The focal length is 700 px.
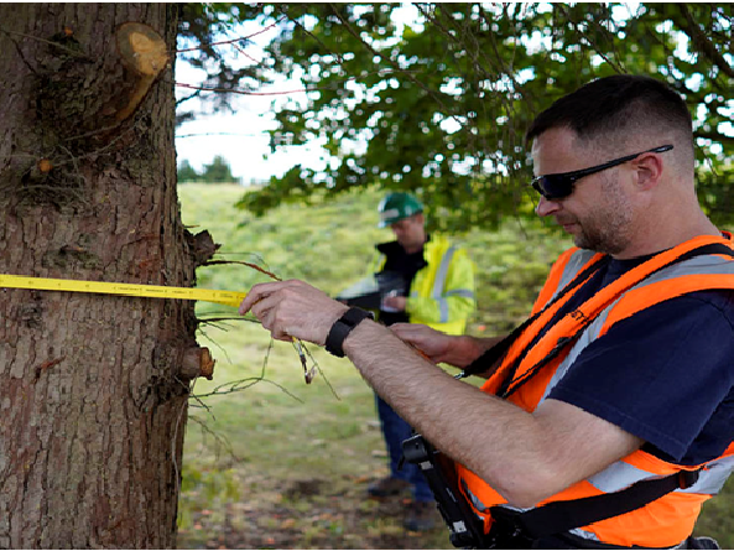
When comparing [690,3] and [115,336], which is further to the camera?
[690,3]

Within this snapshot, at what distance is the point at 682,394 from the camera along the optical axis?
147cm

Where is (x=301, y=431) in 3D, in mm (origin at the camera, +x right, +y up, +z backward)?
(-637, -1512, -6727)

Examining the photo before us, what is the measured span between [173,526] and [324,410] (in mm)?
5424

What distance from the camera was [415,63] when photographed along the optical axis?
4.54m

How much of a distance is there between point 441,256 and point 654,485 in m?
3.36

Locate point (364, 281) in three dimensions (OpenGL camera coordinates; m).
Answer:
(-0.02, -0.05, -5.22)

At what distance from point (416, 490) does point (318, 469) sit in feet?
3.45

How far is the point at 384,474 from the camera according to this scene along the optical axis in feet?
18.7

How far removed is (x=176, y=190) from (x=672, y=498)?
1616 millimetres

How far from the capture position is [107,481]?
1.89 metres

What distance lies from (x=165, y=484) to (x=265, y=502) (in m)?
3.14

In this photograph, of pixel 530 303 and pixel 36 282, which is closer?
pixel 36 282

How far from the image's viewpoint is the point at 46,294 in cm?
183

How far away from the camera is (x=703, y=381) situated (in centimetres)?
149

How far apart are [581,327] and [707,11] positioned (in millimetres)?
2110

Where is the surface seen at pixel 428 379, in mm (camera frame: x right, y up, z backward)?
(143, -242, -1627)

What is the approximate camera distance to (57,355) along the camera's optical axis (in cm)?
182

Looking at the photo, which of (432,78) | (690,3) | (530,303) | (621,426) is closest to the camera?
(621,426)

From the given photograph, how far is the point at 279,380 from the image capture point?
913 centimetres

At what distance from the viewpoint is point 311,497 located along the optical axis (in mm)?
5162

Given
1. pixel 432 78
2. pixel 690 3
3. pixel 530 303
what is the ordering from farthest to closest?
pixel 530 303 → pixel 432 78 → pixel 690 3

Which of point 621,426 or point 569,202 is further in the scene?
point 569,202
